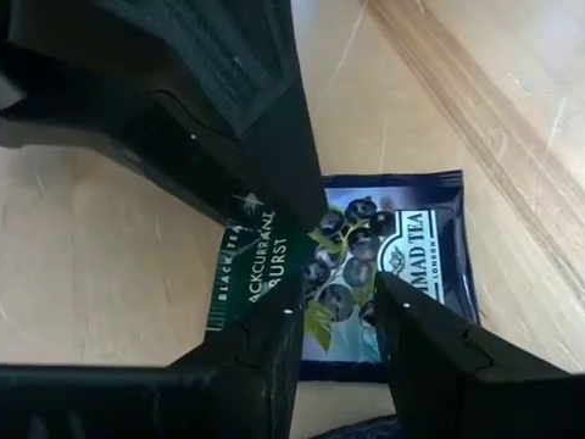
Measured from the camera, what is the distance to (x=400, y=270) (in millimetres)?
108

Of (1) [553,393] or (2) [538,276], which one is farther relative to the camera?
(2) [538,276]

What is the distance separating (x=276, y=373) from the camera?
0.187ft

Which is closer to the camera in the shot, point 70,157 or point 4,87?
point 4,87

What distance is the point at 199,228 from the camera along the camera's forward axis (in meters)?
0.130

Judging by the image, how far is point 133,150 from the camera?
0.115m

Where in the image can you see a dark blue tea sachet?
[358, 244]

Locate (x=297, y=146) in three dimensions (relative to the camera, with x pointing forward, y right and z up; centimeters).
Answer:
(10.6, 0.2, 1.9)

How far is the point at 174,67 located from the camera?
7.7 cm

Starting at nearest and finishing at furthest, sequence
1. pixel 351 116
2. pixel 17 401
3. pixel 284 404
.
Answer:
pixel 17 401
pixel 284 404
pixel 351 116

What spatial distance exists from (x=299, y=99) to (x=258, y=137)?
0.056 ft

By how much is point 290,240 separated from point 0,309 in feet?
0.306

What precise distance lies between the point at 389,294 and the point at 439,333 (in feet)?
0.076

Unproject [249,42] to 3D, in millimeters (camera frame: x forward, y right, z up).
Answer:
(91, -10, 41)

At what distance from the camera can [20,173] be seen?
0.489ft

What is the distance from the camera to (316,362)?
0.099 m

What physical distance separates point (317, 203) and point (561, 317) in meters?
0.072

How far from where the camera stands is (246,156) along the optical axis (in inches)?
3.76
